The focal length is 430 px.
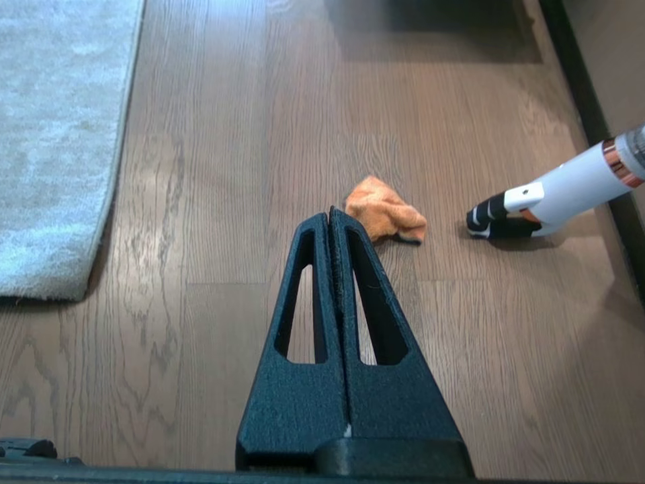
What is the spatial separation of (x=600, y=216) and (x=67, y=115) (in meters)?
1.019

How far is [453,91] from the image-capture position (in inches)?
35.64

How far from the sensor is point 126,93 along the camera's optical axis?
31.97 inches

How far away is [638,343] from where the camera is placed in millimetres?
738

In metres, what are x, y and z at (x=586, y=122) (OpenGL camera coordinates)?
(0.522, 0.239, -0.886)

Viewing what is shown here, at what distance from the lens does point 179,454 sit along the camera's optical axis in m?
0.587

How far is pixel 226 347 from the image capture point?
2.138 feet

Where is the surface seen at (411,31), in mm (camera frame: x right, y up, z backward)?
(192, 464, -961)

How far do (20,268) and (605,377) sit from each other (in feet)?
3.071

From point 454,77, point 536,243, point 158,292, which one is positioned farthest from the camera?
point 454,77

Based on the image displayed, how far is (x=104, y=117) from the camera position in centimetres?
78.5

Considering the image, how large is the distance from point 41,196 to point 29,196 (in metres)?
0.022

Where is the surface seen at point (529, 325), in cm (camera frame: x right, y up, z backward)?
(33.4, -13.7, -72.4)

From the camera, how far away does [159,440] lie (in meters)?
0.591

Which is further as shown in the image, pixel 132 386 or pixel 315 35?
pixel 315 35

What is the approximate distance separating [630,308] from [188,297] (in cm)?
74.6

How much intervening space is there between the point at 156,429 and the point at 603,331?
72.7 cm

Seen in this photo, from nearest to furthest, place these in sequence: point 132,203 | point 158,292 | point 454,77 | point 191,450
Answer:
point 191,450 < point 158,292 < point 132,203 < point 454,77

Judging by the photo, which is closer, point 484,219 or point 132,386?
point 132,386

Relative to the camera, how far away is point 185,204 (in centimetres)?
73.9

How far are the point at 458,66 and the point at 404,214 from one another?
421 mm

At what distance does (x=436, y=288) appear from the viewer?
2.392ft

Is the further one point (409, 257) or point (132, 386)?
point (409, 257)
